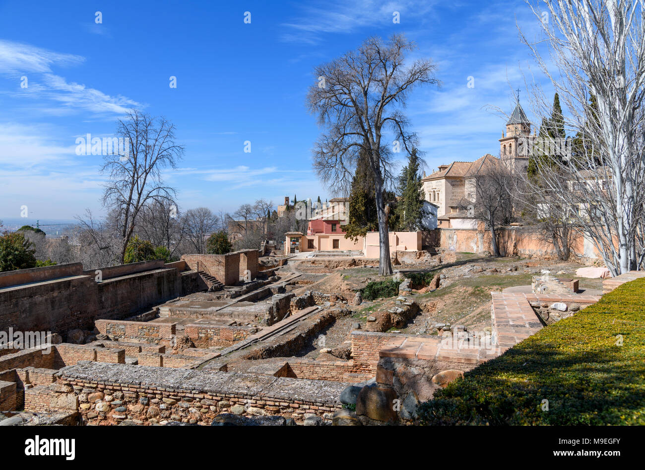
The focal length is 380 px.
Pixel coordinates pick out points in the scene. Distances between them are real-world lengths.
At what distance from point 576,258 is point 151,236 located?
101 feet

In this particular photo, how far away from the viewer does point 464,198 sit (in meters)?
41.2

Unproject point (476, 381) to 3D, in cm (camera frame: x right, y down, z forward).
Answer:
(125, 119, 310)

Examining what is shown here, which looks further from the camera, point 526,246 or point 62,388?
point 526,246

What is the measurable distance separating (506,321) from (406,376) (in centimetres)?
308

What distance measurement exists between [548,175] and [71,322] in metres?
16.9

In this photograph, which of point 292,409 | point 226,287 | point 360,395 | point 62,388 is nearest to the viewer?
point 360,395

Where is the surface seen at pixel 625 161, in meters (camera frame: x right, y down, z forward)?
(7.13, -1.72, 8.95)

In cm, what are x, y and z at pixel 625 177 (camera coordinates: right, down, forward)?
(714, -136, 898)

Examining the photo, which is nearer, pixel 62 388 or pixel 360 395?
pixel 360 395

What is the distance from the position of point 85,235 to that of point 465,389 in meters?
29.6

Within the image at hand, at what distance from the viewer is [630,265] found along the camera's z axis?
9312 millimetres

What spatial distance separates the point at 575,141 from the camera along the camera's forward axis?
16250 mm

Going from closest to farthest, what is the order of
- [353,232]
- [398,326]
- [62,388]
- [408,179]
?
1. [62,388]
2. [398,326]
3. [353,232]
4. [408,179]

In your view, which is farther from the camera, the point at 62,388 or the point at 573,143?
the point at 573,143

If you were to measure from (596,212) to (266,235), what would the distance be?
4424 cm

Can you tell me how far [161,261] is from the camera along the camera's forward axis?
69.2 ft

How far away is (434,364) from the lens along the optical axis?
466 cm

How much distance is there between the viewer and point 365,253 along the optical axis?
33406 mm

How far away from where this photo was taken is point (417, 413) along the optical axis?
2.82m

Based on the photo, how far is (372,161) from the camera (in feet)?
65.7

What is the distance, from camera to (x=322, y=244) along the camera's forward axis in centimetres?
4269

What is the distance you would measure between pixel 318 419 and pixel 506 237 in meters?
25.5
